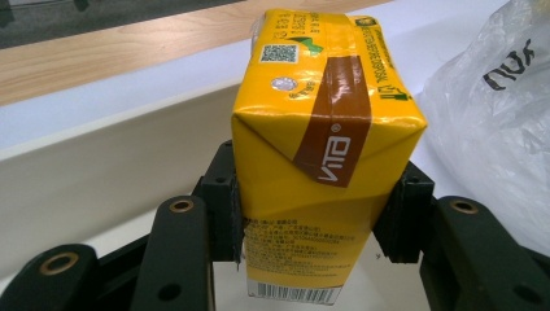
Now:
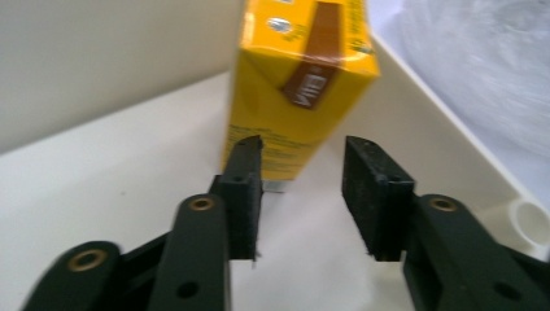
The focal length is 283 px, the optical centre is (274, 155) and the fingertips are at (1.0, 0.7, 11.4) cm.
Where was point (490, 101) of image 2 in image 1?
[517, 213]
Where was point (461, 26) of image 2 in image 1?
[486, 137]
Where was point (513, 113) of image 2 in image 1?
[540, 228]
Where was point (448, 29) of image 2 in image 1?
[473, 135]
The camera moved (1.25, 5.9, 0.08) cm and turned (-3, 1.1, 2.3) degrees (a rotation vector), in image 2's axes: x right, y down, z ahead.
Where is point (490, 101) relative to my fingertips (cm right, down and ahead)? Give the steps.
In image 1: (517, 213)
Lens distortion: small
Corrected for the turn = (517, 213) rotated by (3, -1.1, -2.3) degrees = (508, 188)
Shift in y = 188 - 101 = 87 px
Pixels from centre = 188 - 155 = 33 px
Depth = (focal length · move down - pixels from centre · move ahead) / shift = (283 · 5.9 - 33 · 0.08) / 87 = (1669.7 - 2.64) / 87 = 1667.06 / 87 = 19.2 cm
Right of the camera ≈ 14.9 cm
Down from the camera ≈ -3.7 cm
From the fingertips = (right, down, depth) - fingertips = (14.9, -3.7, 19.2) - (1.0, 0.7, 11.4) = (13.9, -4.4, 7.8) cm
Between the fingers? no
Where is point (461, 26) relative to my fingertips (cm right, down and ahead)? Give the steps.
In image 1: (486, 137)
Lens distortion: small
Corrected for the turn = (486, 137) rotated by (3, -1.1, -2.3) degrees = (478, 114)
Shift in y = 114 - 26 = 88 px
Pixels from centre = 114 - 155 = -41 px
Depth = (focal length · move down - pixels from centre · move ahead) / shift = (283 · 5.9 - (-41) · 0.08) / 88 = (1669.7 - (-3.28)) / 88 = 1672.98 / 88 = 19.0 cm
Right of the camera ≈ 12.7 cm
Down from the camera ≈ -8.8 cm
From the fingertips = (right, down, depth) - fingertips = (12.7, -8.8, 19.0) - (1.0, 0.7, 11.4) = (11.7, -9.5, 7.6) cm
Between the fingers? no
